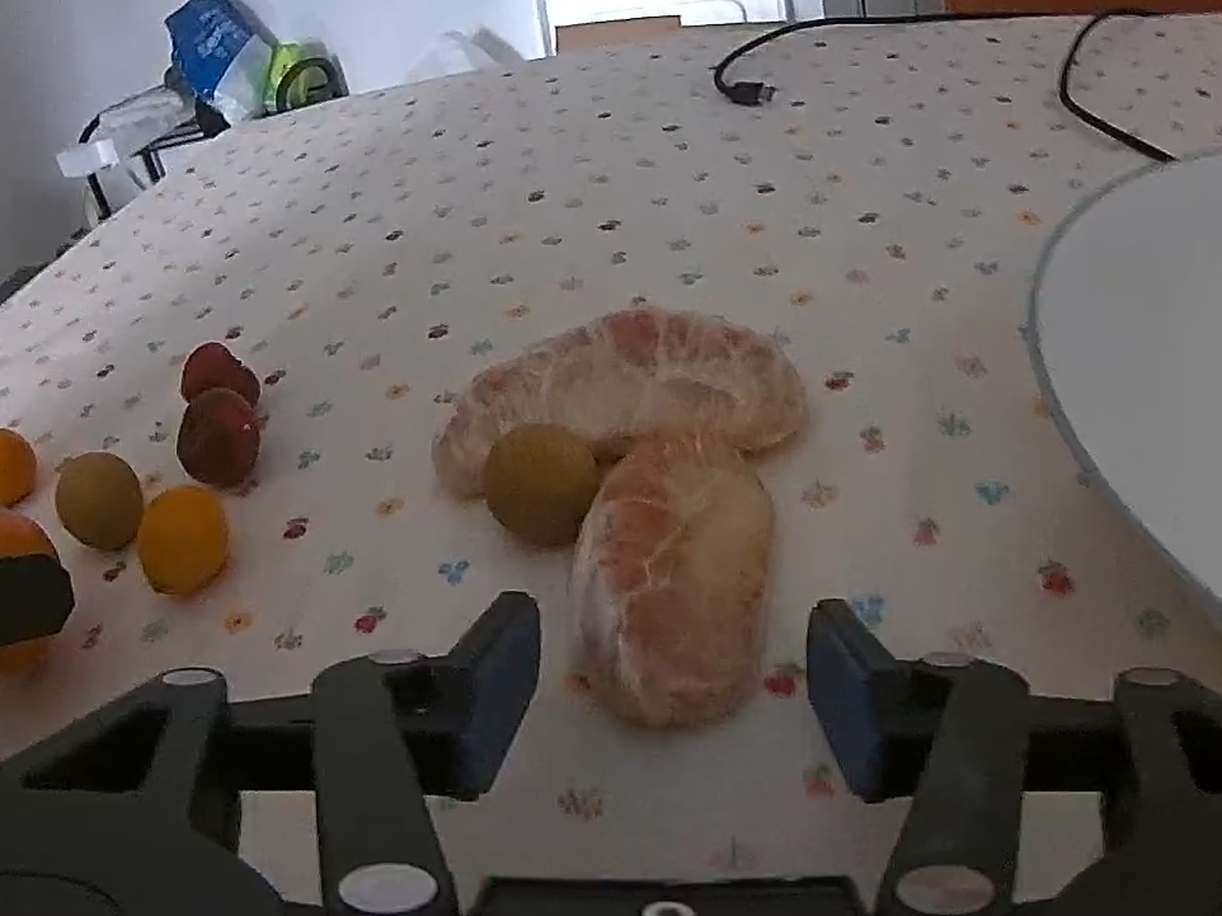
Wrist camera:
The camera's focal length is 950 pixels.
Input: Explaining to a person looking back at the camera: is the peeled segment at (680, 527) on their right or left relative to the small round orange fruit at (186, 539)?
A: right B: left
Output: B
Input: If a crop box centered on the peeled segment at (680, 527) were slid until it was centered on the small round orange fruit at (186, 539), would it slide right or left?
A: left B: right
Output: A
